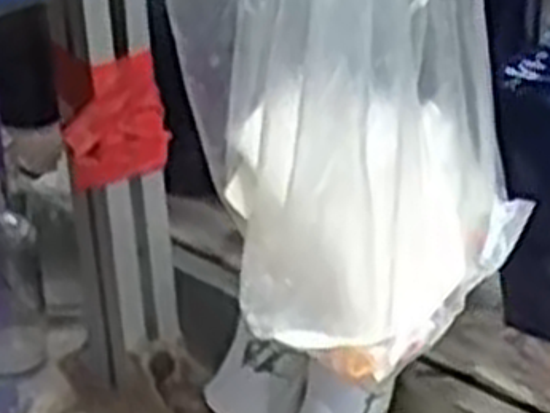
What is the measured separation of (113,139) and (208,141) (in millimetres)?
199

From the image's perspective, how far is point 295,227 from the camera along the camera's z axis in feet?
1.49

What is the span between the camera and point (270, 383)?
73.7 cm

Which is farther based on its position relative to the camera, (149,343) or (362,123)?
(149,343)

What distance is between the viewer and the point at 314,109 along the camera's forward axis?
0.45 m

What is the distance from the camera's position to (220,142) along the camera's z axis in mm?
521

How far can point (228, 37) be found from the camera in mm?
502

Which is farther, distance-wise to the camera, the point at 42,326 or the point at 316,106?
the point at 42,326

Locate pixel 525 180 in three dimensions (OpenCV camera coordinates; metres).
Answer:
(0.148, -0.015, 0.762)

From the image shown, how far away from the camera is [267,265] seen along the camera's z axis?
1.510 ft

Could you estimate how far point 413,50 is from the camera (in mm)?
512

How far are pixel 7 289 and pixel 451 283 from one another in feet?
1.25

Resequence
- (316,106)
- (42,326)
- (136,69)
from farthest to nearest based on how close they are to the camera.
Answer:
(42,326), (136,69), (316,106)

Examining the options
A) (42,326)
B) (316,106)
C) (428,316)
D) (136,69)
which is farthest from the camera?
(42,326)

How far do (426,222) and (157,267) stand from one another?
270 mm

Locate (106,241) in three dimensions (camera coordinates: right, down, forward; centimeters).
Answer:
(-9.7, 2.0, 73.8)

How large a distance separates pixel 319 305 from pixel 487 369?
11.44 inches

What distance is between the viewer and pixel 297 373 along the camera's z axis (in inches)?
28.84

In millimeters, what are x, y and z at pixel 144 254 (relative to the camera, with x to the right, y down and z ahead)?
(-76, 28, 749)

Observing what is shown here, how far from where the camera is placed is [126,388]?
76.3 centimetres

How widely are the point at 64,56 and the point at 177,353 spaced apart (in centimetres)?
19.2

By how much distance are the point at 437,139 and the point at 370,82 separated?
77 mm

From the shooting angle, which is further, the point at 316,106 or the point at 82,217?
the point at 82,217
